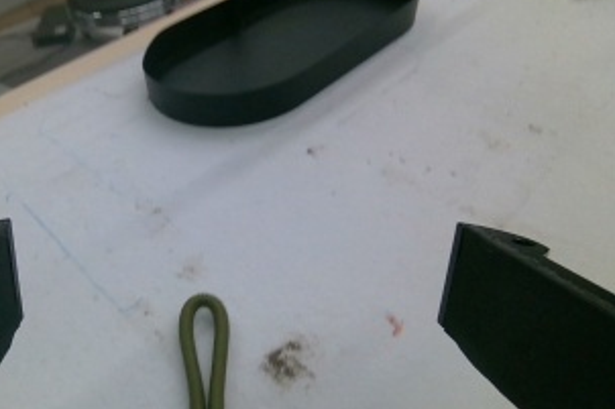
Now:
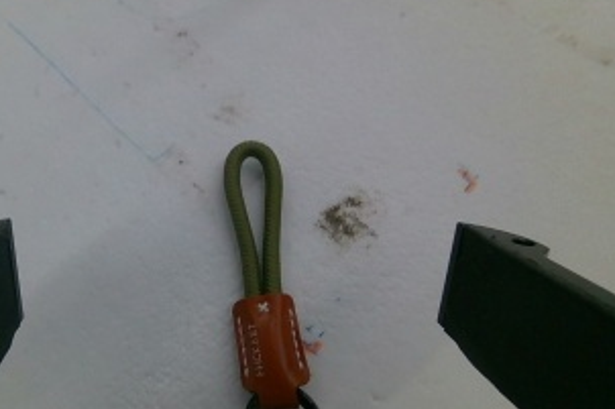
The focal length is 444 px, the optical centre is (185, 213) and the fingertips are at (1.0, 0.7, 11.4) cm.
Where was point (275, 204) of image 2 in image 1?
[222, 348]
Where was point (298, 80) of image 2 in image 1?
[248, 244]
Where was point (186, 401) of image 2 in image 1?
out of view
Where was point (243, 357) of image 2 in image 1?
out of view
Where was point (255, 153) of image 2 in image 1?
[206, 303]
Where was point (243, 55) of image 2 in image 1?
[204, 226]
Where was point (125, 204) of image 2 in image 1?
[94, 350]
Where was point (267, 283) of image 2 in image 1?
out of view
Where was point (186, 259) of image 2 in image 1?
[143, 399]
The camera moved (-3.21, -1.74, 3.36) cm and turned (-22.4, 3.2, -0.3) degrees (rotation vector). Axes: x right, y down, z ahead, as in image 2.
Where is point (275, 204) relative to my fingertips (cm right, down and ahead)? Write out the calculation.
Match in image 1: (222, 348)
Lens distortion: small
Without the rotation = (222, 348) rotated by (22.4, -3.2, 0.3) degrees = (196, 170)
Parallax in x = 196 - 275 = -79 px
Pixels from centre = 196 - 185 = 11 px
Depth = (focal length × move right - pixels from centre × move ahead) / parallax = (444 × (-3.21) - 11 × 3.36) / (-79) = (-1425.24 - 36.96) / (-79) = -1462.2 / (-79) = 18.5 cm
Right of the camera = (x - centre x) × depth / focal length = (275 - 185) × 18.5 / 444 = 3.8 cm
Down from the camera = (y - centre y) × depth / focal length = (204 - 213) × 18.5 / 444 = -0.4 cm
From the fingertips = (right, down, depth) - fingertips = (3.8, -0.4, 18.5) - (1.0, 0.7, 11.4) = (2.8, -1.1, 7.1) cm
Between the fingers? no
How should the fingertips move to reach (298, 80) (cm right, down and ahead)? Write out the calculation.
Match in image 1: (248, 244)
Lens distortion: small
Without the rotation = (248, 244) rotated by (22.4, -3.2, 0.3) degrees = (225, 66)
Parallax in x = 225 - 298 = -73 px
Pixels from centre = 225 - 185 = 40 px
Depth = (focal length × move right - pixels from centre × move ahead) / parallax = (444 × (-3.21) - 40 × 3.36) / (-73) = (-1425.24 - 134.4) / (-73) = -1559.64 / (-73) = 21.4 cm
Right of the camera = (x - centre x) × depth / focal length = (298 - 185) × 21.4 / 444 = 5.4 cm
Down from the camera = (y - centre y) × depth / focal length = (80 - 213) × 21.4 / 444 = -6.4 cm
From the fingertips = (right, down, depth) - fingertips = (5.4, -6.4, 21.4) - (1.0, 0.7, 11.4) = (4.4, -7.1, 10.0) cm
Between the fingers? no
